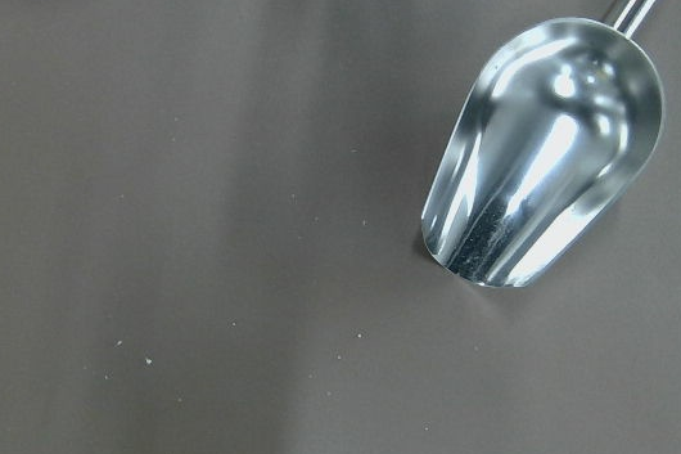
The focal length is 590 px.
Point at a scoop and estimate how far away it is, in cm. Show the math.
Pixel: (544, 151)
Endpoints: (500, 47), (662, 128)
Span in pixels = √((662 − 500)² + (128 − 47)²) = 181 px
True span ≈ 9.2 cm
Depth = focal length × true span / span in pixels = 590 × 9.2 / 181 = 30.0 cm
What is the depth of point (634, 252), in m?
0.333
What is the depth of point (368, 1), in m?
0.355
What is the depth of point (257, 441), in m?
0.322
